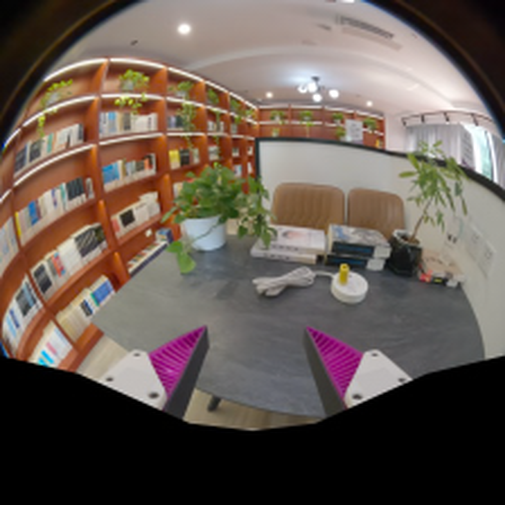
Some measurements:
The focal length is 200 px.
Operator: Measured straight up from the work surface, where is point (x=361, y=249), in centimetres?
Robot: 6.8 centimetres
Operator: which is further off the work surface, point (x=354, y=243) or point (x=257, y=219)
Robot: point (x=257, y=219)
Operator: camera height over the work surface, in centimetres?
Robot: 33.9 centimetres
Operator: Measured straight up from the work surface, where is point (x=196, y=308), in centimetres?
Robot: 0.0 centimetres
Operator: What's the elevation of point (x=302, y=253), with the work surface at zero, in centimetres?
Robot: 2.9 centimetres
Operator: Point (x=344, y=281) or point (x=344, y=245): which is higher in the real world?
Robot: point (x=344, y=245)
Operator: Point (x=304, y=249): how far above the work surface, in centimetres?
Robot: 4.2 centimetres
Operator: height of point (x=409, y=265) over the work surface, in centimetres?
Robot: 4.5 centimetres
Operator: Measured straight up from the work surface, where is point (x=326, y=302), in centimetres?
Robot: 0.0 centimetres
